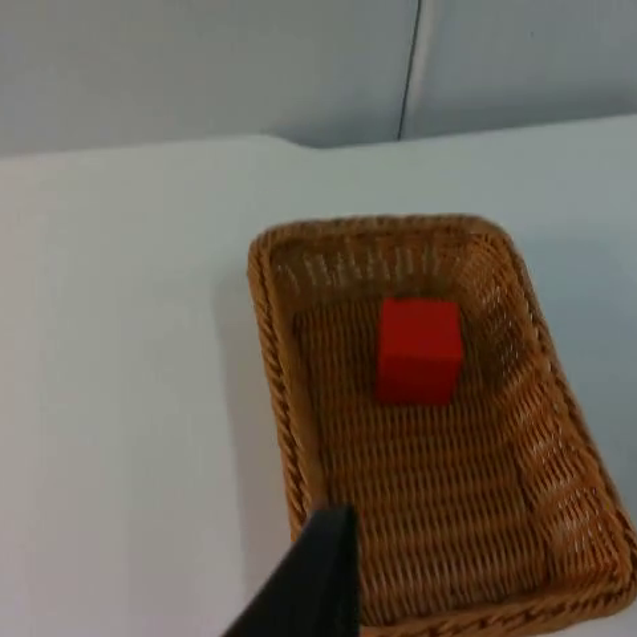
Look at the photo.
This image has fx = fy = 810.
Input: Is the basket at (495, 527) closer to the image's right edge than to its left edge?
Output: Yes.
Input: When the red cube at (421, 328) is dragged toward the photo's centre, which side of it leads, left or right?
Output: Left.
